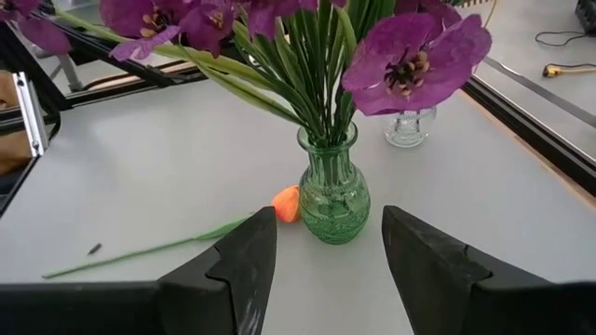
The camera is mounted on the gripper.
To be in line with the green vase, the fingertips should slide 1.6 cm right.
